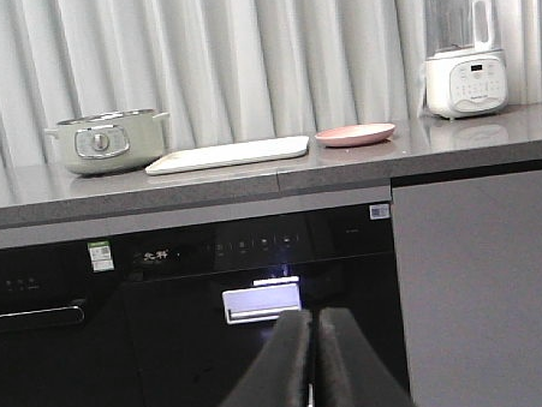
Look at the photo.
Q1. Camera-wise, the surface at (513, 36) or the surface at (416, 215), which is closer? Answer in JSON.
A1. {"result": "surface at (416, 215)"}

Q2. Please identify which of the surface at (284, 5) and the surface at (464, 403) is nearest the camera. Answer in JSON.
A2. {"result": "surface at (464, 403)"}

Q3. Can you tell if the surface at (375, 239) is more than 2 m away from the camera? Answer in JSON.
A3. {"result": false}

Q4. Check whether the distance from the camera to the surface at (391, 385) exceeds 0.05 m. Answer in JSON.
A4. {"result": true}

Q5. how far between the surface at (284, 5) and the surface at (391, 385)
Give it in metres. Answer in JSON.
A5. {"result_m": 1.76}

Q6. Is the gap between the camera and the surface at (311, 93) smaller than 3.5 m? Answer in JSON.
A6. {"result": true}

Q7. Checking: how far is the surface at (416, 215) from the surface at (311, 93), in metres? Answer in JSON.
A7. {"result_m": 0.72}

